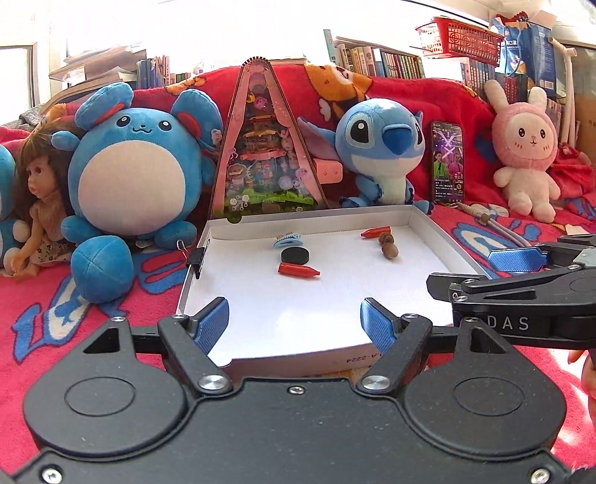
Q1. Check whether the distance from the camera to the red crayon at x=298, y=269 is below 200mm.
[A] No [B] Yes
A1. A

Q2. Check whether the distance from the camera to the spot at pixel x=504, y=209 is below 1000mm.
[A] No [B] Yes
A2. B

Q3. Check whether the distance from the camera to the spot at pixel x=456, y=334 is below 160mm.
[A] No [B] Yes
A3. B

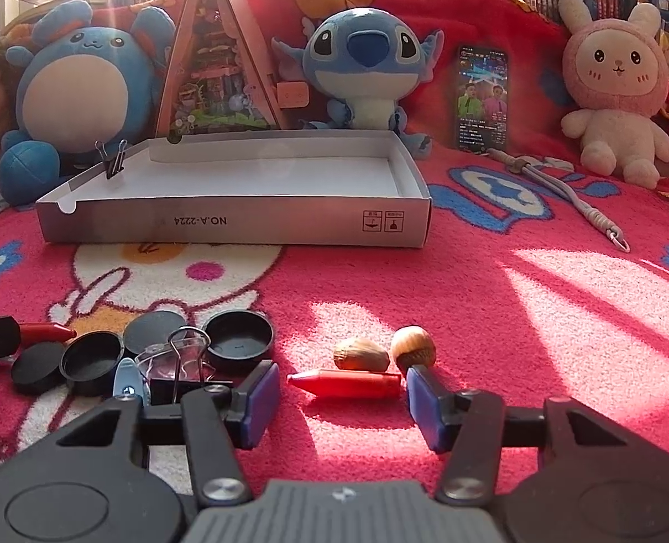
Q4. Check whether the distance from the camera to the red crayon at x=348, y=384 is below 400mm.
[A] No [B] Yes
A4. B

Q5. Check whether the distance from the camera to the box at x=240, y=221 is below 650mm.
[A] No [B] Yes
A5. B

Q6. Check whether the distance from the camera to the spot at pixel x=508, y=256 is below 500mm.
[A] No [B] Yes
A6. B

